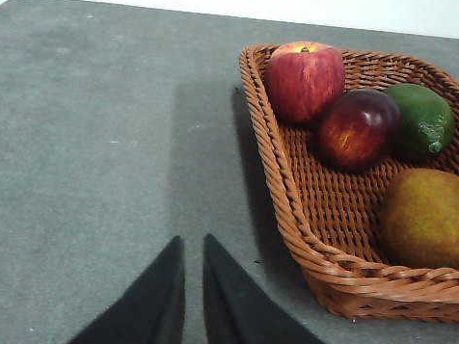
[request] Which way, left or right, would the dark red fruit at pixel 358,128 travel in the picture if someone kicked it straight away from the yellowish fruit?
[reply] left
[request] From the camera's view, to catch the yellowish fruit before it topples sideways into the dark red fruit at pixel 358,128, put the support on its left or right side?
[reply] left
